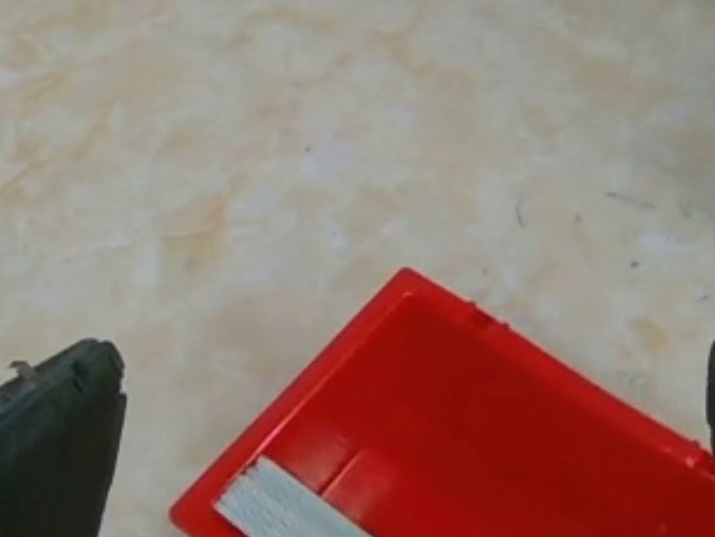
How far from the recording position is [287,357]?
1.403 feet

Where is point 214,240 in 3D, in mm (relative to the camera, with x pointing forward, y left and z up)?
(464, 64, 13)

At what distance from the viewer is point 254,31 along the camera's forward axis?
550 millimetres

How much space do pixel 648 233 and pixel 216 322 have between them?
0.667 ft

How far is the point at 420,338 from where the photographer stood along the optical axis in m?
0.360

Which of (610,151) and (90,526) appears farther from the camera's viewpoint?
(610,151)

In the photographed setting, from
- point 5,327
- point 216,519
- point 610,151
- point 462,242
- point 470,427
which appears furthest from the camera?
point 610,151

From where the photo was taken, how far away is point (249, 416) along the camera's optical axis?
1.344 ft

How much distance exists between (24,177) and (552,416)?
0.918 feet

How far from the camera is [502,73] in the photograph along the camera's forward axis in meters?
0.533

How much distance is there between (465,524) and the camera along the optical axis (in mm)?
383

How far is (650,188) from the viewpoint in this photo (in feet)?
1.598

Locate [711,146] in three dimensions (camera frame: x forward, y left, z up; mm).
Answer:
(504, -180, 62)

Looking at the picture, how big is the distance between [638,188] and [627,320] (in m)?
0.079

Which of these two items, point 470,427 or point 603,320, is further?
point 603,320

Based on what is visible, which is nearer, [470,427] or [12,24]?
[470,427]

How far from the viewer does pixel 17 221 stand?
1.535 ft

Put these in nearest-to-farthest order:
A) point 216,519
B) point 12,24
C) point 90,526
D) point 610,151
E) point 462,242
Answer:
point 90,526 → point 216,519 → point 462,242 → point 610,151 → point 12,24

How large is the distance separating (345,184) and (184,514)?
21.9 centimetres

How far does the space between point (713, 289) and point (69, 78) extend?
1.099 feet

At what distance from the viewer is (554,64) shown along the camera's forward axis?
53.9 cm

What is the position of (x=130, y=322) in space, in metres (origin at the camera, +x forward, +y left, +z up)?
(0.436, 0.096, -0.023)

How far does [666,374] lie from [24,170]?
309mm
